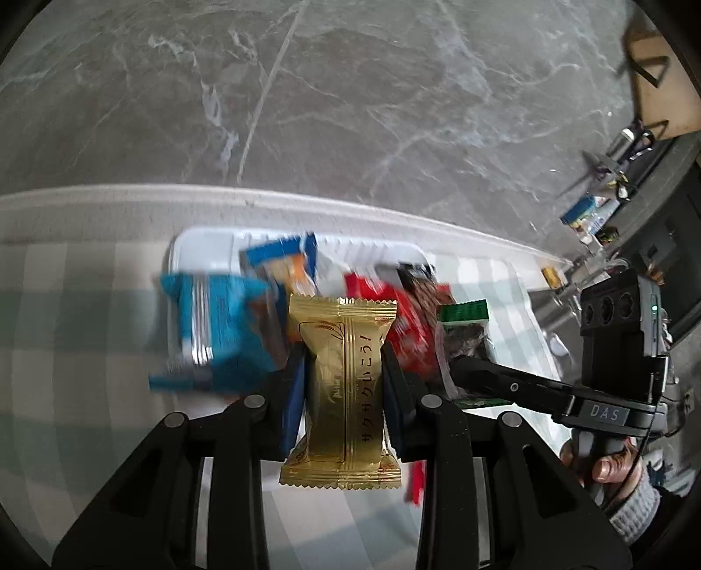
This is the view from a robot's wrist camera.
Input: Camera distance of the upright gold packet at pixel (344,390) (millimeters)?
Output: 94 mm
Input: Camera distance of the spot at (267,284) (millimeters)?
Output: 189 mm
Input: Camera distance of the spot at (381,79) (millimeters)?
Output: 153 mm
